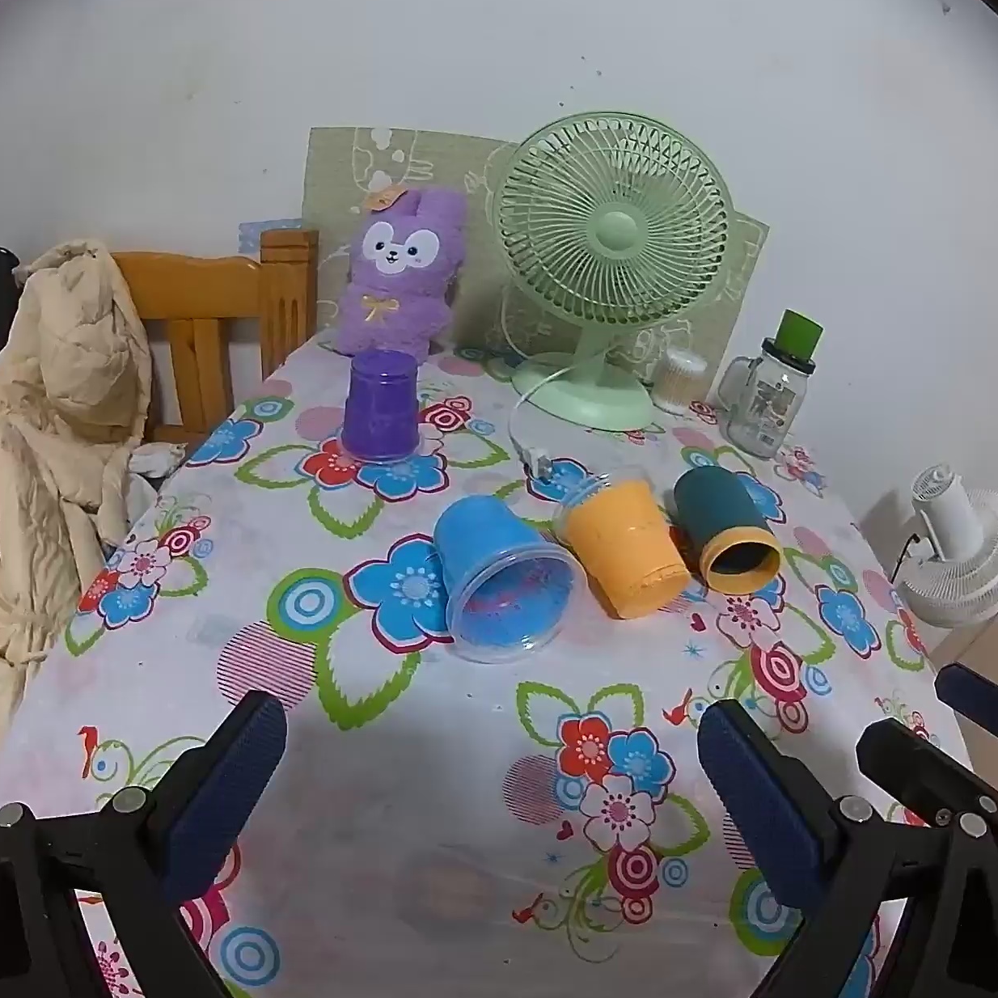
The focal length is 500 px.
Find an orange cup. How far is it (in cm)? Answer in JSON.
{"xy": [625, 551], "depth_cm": 29.5}
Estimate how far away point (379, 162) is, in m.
0.46
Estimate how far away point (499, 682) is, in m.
0.27
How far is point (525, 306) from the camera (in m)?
0.59
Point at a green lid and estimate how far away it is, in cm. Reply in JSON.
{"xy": [798, 336], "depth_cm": 45.3}
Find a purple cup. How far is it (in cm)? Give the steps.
Position in the image: (378, 405)
Endpoints: (345, 406), (418, 406)
Apparent size = 418 - 345 = 73 px
Real size: about 5.8 cm
Distance from the camera = focal length * real size / apparent size = 500 * 5.8 / 73 = 39.7 cm
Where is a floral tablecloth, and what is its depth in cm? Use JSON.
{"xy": [403, 796], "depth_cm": 21.2}
